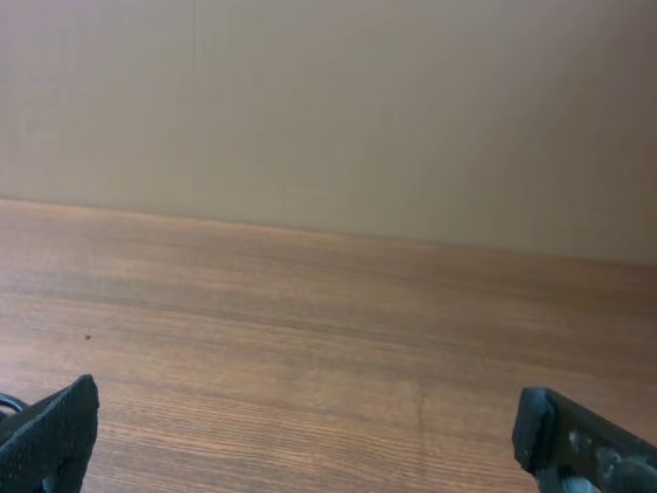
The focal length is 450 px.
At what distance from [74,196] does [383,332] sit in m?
0.51

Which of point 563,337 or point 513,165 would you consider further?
point 513,165

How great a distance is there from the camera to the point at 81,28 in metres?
0.55

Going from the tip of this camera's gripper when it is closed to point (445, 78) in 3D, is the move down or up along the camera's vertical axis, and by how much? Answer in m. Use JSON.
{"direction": "up", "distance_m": 0.240}

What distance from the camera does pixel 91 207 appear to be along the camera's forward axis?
2.148ft

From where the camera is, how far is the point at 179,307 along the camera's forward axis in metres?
0.44

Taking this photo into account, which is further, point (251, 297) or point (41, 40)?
point (41, 40)

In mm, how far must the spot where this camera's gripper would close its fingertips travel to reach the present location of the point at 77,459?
48

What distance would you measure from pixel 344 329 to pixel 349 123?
0.28 metres

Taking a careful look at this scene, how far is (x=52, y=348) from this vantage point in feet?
1.22

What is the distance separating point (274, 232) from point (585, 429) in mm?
566

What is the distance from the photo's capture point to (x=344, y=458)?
303 millimetres

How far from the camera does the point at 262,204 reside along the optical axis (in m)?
0.64

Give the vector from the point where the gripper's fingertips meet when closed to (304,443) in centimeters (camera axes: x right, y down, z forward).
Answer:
(-1.3, 10.4, 21.6)

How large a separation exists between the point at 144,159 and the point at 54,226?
0.492 ft

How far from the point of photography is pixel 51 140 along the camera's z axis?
24.26 inches

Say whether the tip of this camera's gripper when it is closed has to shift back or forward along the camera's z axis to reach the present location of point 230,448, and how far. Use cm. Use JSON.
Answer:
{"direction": "forward", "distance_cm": 20.6}

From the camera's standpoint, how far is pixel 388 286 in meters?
0.52

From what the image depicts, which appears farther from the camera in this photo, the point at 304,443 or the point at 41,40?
the point at 41,40

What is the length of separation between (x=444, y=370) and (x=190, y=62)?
0.47 metres

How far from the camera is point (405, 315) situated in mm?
466

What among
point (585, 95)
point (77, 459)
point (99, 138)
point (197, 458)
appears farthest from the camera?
point (99, 138)

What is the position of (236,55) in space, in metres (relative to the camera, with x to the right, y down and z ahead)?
(-0.116, -0.239, 0.550)

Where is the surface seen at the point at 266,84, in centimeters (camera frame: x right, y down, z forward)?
(-8.0, -20.7, 56.3)

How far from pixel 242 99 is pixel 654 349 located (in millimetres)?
542

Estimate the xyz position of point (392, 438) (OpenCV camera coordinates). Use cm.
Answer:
(4.6, 13.9, 32.1)

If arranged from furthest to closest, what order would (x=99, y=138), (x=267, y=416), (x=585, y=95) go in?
(x=99, y=138)
(x=585, y=95)
(x=267, y=416)
